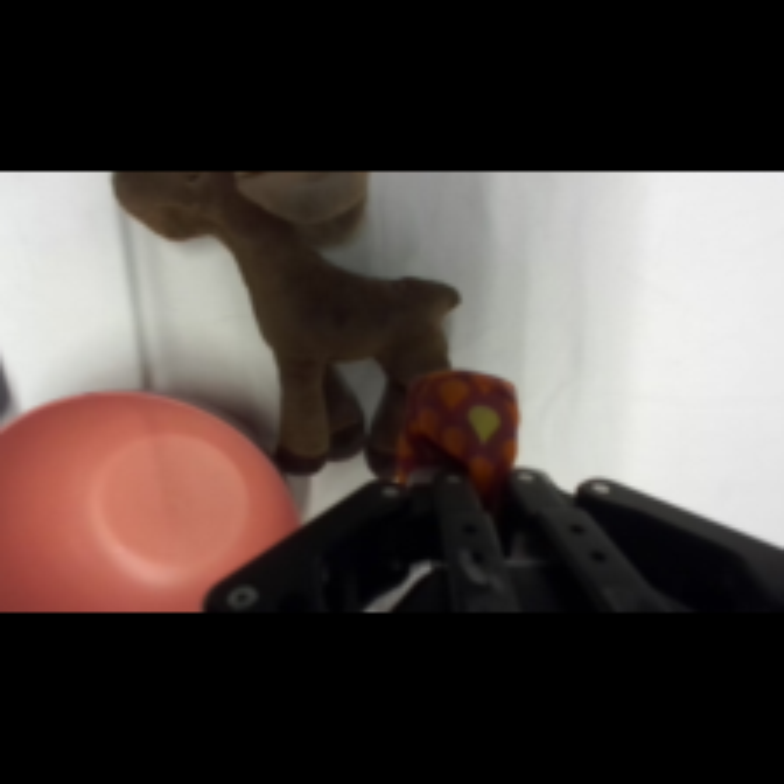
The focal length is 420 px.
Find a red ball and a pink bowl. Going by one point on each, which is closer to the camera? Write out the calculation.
Red ball: pixel (460, 428), depth ~ 13.3 cm
Pink bowl: pixel (131, 509), depth ~ 27.2 cm
Depths: 13.3 < 27.2
Closer: red ball
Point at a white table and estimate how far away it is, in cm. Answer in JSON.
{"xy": [666, 334], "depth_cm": 29.1}
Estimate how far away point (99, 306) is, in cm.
24.9
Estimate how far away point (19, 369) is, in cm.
25.1
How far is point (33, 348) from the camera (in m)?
0.250
